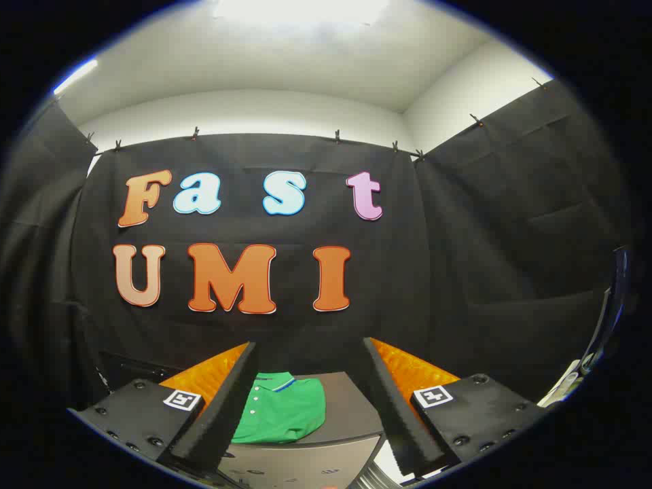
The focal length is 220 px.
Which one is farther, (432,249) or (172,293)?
(432,249)

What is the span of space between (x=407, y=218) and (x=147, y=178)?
57.57 inches

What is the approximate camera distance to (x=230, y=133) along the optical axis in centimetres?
101.2

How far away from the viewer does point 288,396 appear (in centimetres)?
37.8

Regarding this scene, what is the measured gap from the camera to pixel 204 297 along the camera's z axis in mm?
787

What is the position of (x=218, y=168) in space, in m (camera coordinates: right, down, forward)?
(-0.534, -0.446, 0.941)

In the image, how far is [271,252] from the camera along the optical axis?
36.05 inches

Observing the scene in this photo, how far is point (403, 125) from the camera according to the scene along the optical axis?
6.661ft

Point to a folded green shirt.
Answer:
[281,411]

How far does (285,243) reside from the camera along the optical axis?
0.94m

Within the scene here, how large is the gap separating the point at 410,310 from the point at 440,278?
25.2cm

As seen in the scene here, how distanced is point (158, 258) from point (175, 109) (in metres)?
1.80

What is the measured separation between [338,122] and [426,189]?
1174 mm

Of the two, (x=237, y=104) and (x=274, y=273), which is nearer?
(x=274, y=273)

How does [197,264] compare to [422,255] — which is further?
[422,255]

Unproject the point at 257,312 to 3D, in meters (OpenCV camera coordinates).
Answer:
(-0.281, 0.324, 0.841)

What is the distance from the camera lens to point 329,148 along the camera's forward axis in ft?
3.78

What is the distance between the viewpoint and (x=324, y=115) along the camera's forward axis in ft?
5.68
